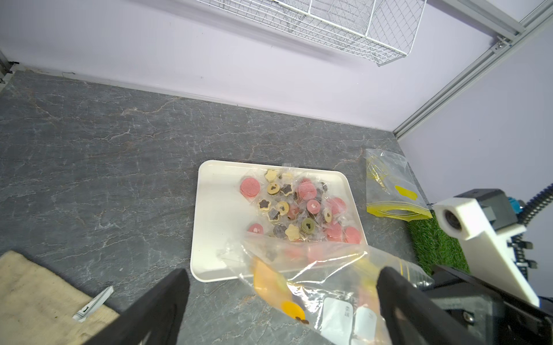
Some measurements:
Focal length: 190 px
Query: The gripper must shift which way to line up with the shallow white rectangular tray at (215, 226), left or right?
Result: left
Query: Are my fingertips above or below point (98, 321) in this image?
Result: above
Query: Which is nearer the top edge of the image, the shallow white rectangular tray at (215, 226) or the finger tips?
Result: the shallow white rectangular tray at (215, 226)
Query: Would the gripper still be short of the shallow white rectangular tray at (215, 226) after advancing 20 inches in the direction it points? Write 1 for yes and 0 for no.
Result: 0
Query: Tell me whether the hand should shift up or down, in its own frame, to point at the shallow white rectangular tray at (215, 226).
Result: down
